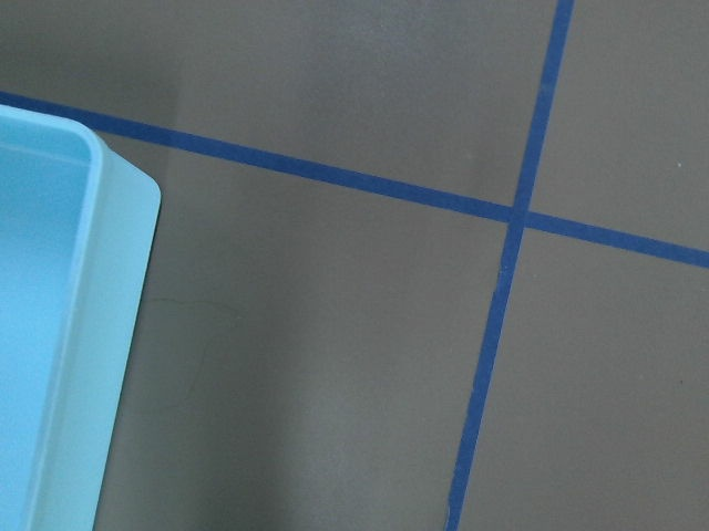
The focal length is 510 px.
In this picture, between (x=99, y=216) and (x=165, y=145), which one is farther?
(x=165, y=145)

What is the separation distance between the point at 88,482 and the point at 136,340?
0.083 meters

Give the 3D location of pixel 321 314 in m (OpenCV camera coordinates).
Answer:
(-0.021, 0.032, 0.320)

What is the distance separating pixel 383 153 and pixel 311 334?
122mm

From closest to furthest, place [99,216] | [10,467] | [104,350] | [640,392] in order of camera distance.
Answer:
[99,216]
[104,350]
[10,467]
[640,392]

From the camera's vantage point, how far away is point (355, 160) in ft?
1.040

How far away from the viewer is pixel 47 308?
305mm

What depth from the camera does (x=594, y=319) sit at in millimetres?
331

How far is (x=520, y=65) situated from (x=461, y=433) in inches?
9.32

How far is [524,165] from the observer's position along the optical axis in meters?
0.324

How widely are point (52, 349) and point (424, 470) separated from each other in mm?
242

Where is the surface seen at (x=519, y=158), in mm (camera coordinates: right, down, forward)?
(104, -67, 323)

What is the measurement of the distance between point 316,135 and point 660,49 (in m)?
0.228

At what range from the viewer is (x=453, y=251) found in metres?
0.324

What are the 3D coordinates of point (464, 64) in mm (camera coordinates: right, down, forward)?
(69, -124, 319)

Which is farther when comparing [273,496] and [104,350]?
[273,496]

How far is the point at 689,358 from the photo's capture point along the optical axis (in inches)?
13.25

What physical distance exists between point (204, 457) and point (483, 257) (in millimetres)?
216

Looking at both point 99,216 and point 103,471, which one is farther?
point 103,471

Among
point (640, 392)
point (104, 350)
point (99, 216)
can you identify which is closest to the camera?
point (99, 216)

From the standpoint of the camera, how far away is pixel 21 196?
0.301 m

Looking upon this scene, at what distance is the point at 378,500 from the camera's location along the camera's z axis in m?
0.328

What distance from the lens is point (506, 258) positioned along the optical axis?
32.6cm
